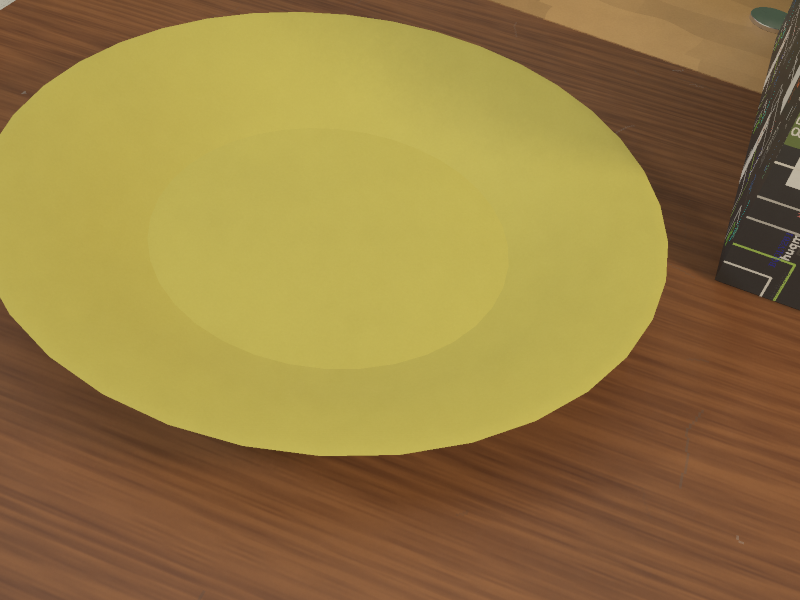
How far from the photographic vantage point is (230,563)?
0.578ft

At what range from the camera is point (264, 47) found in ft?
0.917

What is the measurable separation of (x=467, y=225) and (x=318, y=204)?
0.042 meters

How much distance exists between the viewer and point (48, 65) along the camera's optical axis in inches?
11.38

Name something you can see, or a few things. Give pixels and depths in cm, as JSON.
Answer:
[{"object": "plate", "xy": [325, 234], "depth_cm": 24.2}]

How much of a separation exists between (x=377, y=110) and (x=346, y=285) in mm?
75

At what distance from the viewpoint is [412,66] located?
0.284 meters

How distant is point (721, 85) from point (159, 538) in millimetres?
259

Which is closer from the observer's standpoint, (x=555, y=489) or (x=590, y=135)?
(x=555, y=489)

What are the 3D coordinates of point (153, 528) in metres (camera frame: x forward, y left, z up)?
(0.180, 0.049, -0.046)

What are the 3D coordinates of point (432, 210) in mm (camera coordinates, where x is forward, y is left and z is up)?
(254, -9, 25)

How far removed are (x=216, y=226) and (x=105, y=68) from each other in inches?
2.35

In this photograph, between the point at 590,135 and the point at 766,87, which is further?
the point at 766,87

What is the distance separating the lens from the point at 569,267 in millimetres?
233

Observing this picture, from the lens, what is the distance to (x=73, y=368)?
0.581 ft

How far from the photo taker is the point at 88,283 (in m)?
0.207

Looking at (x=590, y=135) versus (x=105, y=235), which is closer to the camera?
(x=105, y=235)

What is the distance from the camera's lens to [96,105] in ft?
0.813
